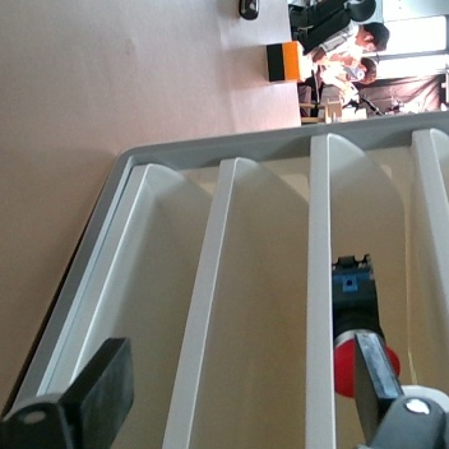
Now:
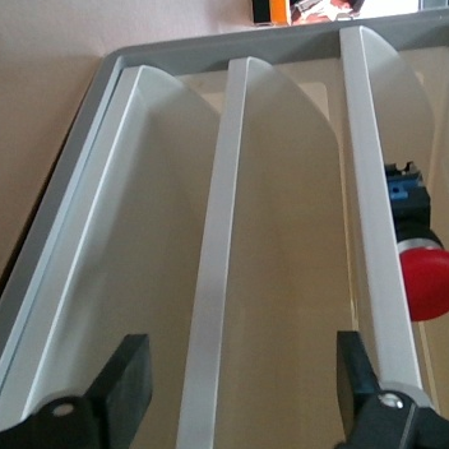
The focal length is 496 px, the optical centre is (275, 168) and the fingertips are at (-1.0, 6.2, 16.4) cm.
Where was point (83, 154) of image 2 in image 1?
[98, 243]
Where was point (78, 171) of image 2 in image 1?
[93, 257]
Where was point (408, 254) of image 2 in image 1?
[348, 342]
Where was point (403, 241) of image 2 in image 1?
[346, 332]
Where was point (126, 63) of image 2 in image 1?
[136, 161]
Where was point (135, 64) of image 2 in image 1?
[144, 162]
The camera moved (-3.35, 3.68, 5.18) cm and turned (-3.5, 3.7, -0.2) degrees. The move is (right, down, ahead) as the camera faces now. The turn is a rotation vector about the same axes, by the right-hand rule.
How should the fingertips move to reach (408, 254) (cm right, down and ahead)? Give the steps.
In image 1: (348, 342)
Lens distortion: small
Corrected for the turn = (348, 342) rotated by (3.5, -3.7, 0.2) degrees = (314, 308)
Parallax in x = 314 - 408 = -94 px
Pixels from centre = 314 - 275 = 39 px
Depth = (focal length * move right - pixels from centre * move ahead) / parallax = (496 * (-3.35) - 39 * 5.18) / (-94) = (-1661.6 - 202.02) / (-94) = -1863.62 / (-94) = 19.8 cm
Right of the camera = (x - centre x) * depth / focal length = (408 - 275) * 19.8 / 496 = 5.3 cm
Down from the camera = (y - centre y) * depth / focal length = (254 - 168) * 19.8 / 496 = 3.4 cm
From the fingertips = (right, down, depth) - fingertips = (5.3, 3.4, 19.8) - (-1.0, 6.2, 16.4) = (6.3, -2.8, 3.4) cm
Is that point where the fingertips would close? no
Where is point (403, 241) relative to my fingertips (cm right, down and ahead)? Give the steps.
In image 1: (346, 332)
Lens distortion: small
Corrected for the turn = (346, 332) rotated by (3.5, -3.7, 0.2) degrees = (312, 298)
Parallax in x = 312 - 403 = -91 px
Pixels from centre = 312 - 275 = 37 px
Depth = (focal length * move right - pixels from centre * move ahead) / parallax = (496 * (-3.35) - 37 * 5.18) / (-91) = (-1661.6 - 191.66) / (-91) = -1853.26 / (-91) = 20.4 cm
Right of the camera = (x - centre x) * depth / focal length = (403 - 275) * 20.4 / 496 = 5.3 cm
Down from the camera = (y - centre y) * depth / focal length = (241 - 168) * 20.4 / 496 = 3.0 cm
From the fingertips = (right, down, depth) - fingertips = (5.3, 3.0, 20.4) - (-1.0, 6.2, 16.4) = (6.3, -3.2, 4.0) cm
Is that point where the fingertips would close? no
